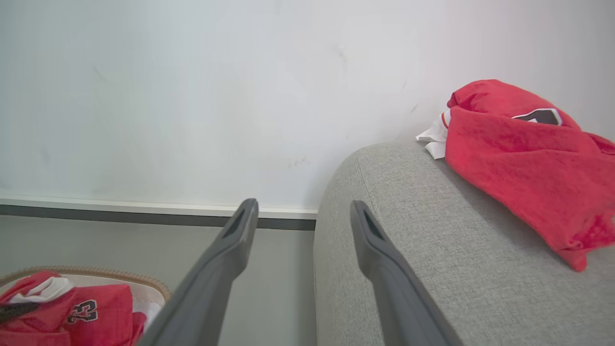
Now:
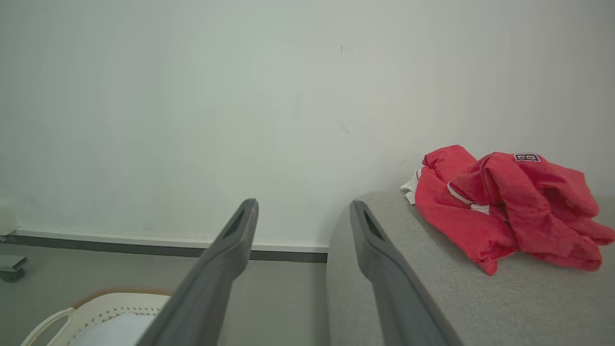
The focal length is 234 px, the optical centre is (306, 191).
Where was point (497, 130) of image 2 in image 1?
[540, 67]
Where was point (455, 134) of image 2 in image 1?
[487, 70]
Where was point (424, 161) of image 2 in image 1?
[450, 102]
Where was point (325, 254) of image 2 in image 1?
[313, 221]
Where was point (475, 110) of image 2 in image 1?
[518, 37]
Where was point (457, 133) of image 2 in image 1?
[491, 68]
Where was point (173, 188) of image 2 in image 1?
[118, 139]
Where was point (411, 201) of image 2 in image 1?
[436, 154]
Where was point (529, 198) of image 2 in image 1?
out of view
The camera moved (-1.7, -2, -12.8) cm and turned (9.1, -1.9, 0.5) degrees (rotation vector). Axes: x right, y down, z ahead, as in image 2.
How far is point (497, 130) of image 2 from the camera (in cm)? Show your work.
In image 1: (540, 67)
Lens distortion: too large to triangulate
Depth by eye ≈ 54.4 cm
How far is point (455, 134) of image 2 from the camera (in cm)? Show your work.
In image 1: (487, 70)
Lens distortion: too large to triangulate
Depth by eye ≈ 55.4 cm
